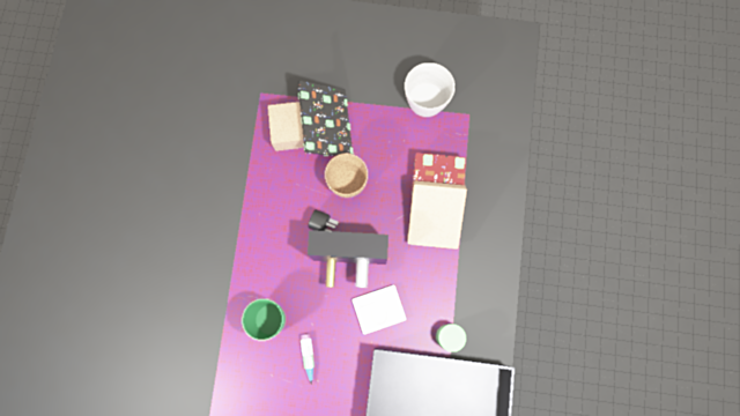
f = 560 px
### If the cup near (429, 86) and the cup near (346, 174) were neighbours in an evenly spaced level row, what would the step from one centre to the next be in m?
0.239 metres

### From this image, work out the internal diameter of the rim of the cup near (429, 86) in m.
0.093 metres

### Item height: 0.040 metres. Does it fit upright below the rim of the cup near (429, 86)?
Yes

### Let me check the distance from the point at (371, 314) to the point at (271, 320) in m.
0.193 metres

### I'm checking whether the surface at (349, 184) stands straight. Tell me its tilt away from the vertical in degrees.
90 degrees

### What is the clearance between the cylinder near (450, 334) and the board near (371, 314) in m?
0.064 metres

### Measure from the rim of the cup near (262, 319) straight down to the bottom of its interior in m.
0.080 metres

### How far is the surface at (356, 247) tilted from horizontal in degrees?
0 degrees

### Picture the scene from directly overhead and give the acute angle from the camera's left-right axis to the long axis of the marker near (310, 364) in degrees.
81 degrees

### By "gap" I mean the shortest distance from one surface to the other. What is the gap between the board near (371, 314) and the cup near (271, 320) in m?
0.130 metres

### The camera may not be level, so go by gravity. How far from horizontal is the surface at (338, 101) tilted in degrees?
38 degrees

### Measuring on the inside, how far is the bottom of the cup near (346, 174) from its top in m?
0.063 metres

